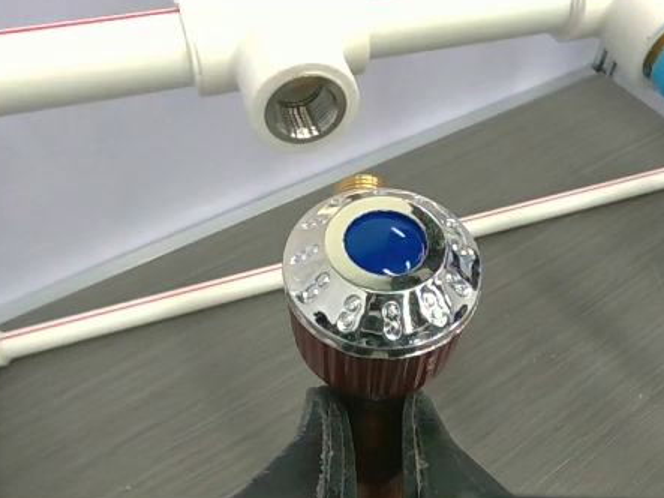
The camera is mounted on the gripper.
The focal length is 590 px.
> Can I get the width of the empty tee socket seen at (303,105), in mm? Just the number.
28
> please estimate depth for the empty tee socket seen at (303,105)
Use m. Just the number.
0.200
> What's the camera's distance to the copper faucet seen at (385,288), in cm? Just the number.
10.4
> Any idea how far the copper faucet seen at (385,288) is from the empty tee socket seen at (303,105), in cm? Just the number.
12.2
